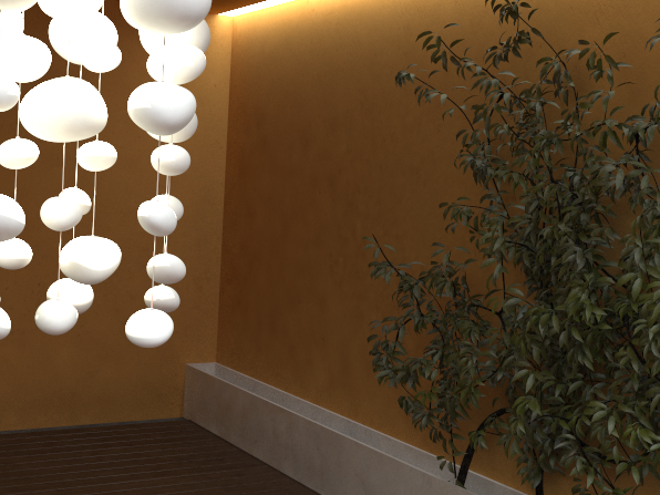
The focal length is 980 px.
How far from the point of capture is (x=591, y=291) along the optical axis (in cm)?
406

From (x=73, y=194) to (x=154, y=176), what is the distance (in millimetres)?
4970

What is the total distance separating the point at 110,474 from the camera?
5756 mm

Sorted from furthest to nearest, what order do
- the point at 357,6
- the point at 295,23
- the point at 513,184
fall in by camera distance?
1. the point at 295,23
2. the point at 357,6
3. the point at 513,184

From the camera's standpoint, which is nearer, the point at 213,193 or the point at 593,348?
the point at 593,348

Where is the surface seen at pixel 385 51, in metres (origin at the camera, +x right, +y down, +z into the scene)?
(0.32, -1.12, 5.63)

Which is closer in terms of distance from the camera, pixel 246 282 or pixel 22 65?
pixel 22 65

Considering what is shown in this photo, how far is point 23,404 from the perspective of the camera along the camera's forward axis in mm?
6623

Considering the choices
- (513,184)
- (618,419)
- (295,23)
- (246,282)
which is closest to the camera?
(618,419)

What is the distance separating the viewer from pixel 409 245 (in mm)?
5440

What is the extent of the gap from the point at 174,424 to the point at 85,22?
530cm

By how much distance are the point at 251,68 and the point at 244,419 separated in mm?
2464

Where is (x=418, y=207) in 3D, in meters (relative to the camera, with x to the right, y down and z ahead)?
(0.47, -0.22, 5.38)

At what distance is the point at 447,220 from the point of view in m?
5.17

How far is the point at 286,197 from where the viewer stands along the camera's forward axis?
6555 mm

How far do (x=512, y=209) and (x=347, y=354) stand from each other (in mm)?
1615

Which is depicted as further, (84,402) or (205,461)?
(84,402)

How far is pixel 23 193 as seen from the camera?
6496mm

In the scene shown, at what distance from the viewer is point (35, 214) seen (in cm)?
655

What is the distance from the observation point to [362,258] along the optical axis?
5.81m

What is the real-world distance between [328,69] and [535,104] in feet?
7.12

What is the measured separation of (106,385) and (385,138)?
282 centimetres

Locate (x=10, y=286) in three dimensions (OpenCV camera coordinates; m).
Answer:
(-2.16, 0.26, 6.50)
